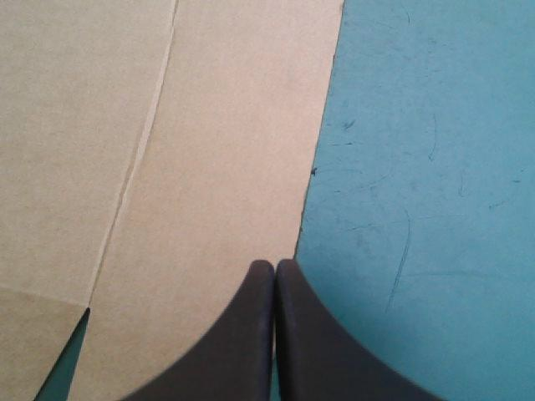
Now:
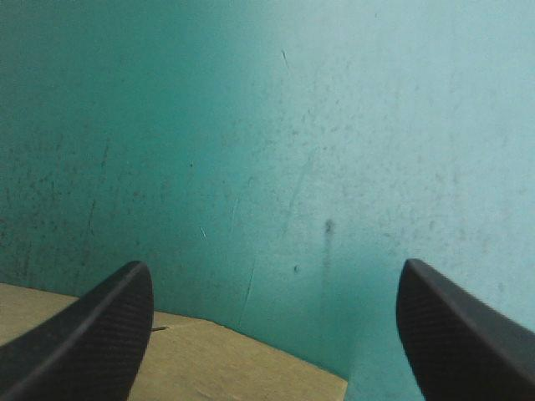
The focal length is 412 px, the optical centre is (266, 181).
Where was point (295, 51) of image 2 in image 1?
out of view
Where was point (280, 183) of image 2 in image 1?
out of view
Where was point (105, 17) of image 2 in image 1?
out of view
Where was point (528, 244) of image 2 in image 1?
out of view
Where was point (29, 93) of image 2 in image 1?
out of view
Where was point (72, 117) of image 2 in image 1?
out of view
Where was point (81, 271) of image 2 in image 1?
out of view
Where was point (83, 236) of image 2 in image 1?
out of view
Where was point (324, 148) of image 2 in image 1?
out of view
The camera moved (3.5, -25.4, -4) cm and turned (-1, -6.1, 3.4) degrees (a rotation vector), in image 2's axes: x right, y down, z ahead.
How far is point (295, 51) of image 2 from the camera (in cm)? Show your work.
Same point in image 1: out of view, so can't triangulate
Depth by eye ≈ 33.2 cm
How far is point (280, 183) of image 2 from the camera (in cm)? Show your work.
Same point in image 1: out of view, so can't triangulate
Depth by eye ≈ 30.9 cm
